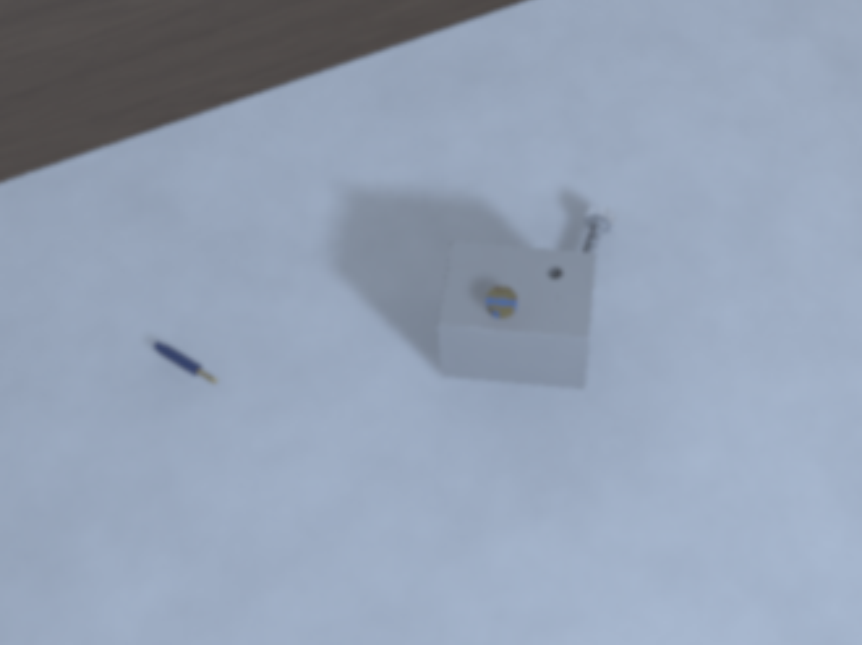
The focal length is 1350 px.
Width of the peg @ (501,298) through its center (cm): 2
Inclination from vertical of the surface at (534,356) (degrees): 0
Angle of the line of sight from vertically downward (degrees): 32
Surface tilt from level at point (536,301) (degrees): 0
